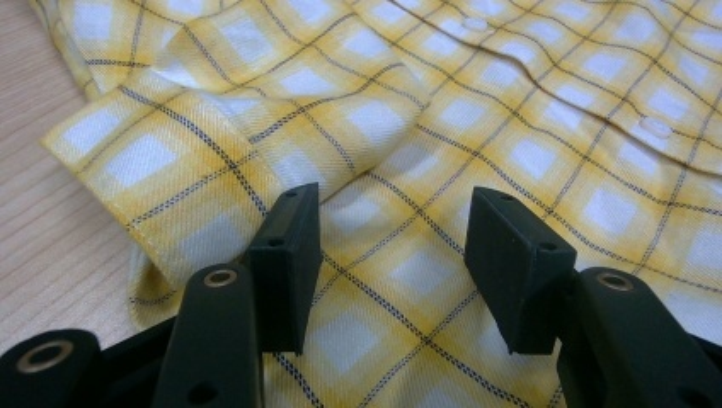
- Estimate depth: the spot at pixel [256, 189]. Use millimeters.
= 91
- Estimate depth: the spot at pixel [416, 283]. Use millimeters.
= 104
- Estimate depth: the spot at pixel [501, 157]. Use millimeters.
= 126
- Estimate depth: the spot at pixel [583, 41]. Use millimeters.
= 161
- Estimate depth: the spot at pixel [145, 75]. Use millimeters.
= 113
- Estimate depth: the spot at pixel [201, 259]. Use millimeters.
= 86
